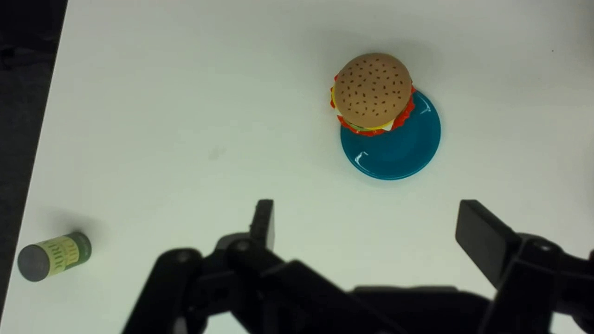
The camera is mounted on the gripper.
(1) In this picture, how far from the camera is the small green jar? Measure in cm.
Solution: Roughly 40.0cm.
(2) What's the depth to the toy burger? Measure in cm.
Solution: Roughly 29.0cm.
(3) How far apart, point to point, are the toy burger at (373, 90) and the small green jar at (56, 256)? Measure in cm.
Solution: Roughly 40.3cm.
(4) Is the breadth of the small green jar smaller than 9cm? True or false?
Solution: True.
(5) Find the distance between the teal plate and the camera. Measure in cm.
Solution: Roughly 35.4cm.
